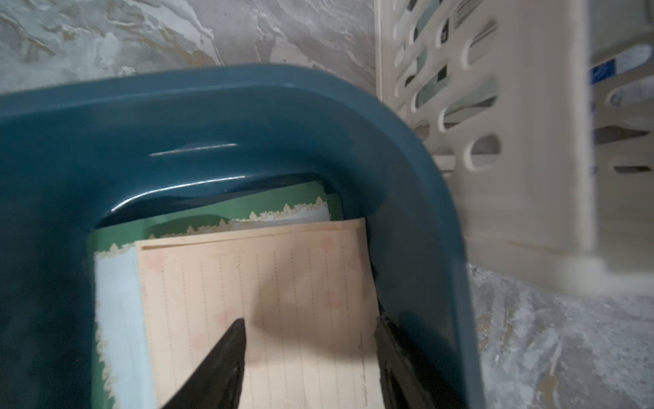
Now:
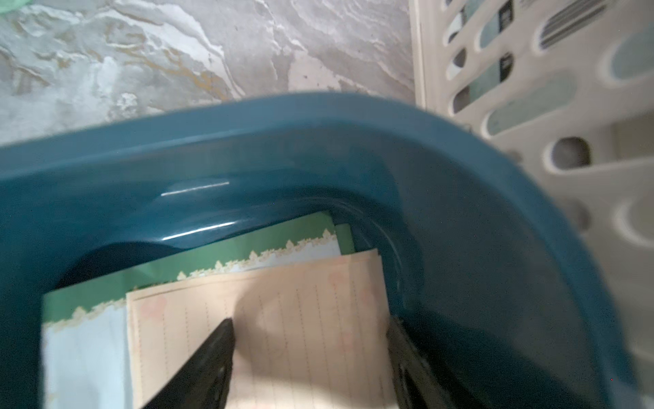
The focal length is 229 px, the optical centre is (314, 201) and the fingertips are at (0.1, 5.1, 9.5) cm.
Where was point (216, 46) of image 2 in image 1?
[207, 29]
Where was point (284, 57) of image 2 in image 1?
[267, 42]
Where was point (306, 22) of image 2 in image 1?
[286, 12]
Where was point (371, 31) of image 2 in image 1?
[341, 24]
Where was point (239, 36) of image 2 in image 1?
[227, 22]
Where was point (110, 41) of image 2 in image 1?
[112, 18]
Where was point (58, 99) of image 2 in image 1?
[64, 68]
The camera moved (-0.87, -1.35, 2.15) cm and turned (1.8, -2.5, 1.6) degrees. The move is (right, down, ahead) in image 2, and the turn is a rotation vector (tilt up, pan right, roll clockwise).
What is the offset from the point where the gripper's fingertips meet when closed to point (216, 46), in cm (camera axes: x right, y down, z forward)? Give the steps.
In image 1: (207, 29)
Lens distortion: small
With the camera's turn undone = (207, 29) rotated by (-1.8, 2.5, -1.6) degrees = (217, 46)
Shift in x = 217 - 216 = 1 px, too small to triangulate
Depth ≈ 10.8 cm
Right of the camera ≈ -4.6 cm
Down from the camera ≈ -6.8 cm
Offset = (right, down, depth) - fingertips = (-4.6, -6.8, 10.8) - (0.1, 5.1, 9.5) = (-4.7, -11.9, 1.3) cm
Would closing now pinch that exact spot? no
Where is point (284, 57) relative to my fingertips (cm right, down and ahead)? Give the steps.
In image 1: (267, 42)
Lens distortion: small
With the camera's turn undone = (267, 42) rotated by (-1.8, 2.5, -1.6) degrees = (274, 55)
Shift in x = 274 - 284 = -10 px
Pixels from centre = 274 - 314 = -40 px
Depth = (focal length * move right - pixels from centre * move ahead) / shift = (229 * (-0.87) - (-40) * 2.15) / (-10) = (-199.23 - (-86)) / (-10) = -113.23 / (-10) = 11.3 cm
Right of the camera ≈ -1.4 cm
Down from the camera ≈ -6.7 cm
Offset = (right, down, depth) - fingertips = (-1.4, -6.7, 11.3) - (0.1, 5.1, 9.5) = (-1.5, -11.8, 1.8) cm
Would closing now pinch that exact spot? no
